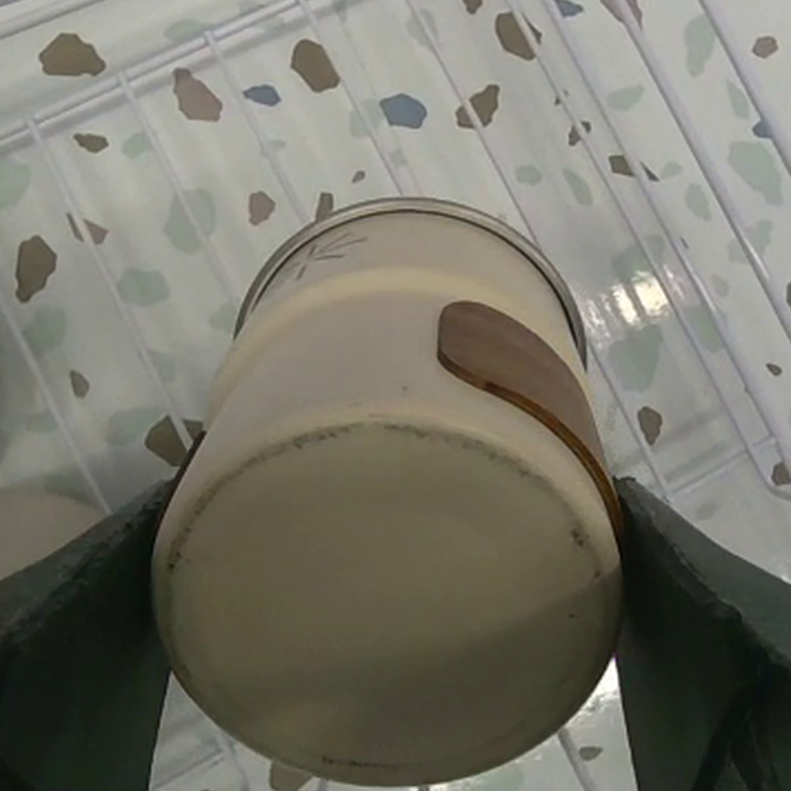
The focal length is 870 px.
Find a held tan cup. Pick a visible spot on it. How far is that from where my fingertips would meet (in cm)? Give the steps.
Where the fingertips would meet: pixel (401, 492), depth ≈ 14.8 cm
Held tan cup: pixel (392, 521), depth ≈ 10.6 cm
Ahead = object depth − fingertip depth = 10.6 − 14.8 = -4.2 cm
Right of the fingertips ≈ 0.1 cm
Down from the fingertips ≈ -0.3 cm
Straight-line distance = √(ahead² + right² + down²) = √((-4.2)² + 0.1² + (-0.3)²) = 4.2 cm
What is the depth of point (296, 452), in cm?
10.3
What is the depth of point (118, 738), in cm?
11.0
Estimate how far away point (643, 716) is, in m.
0.122
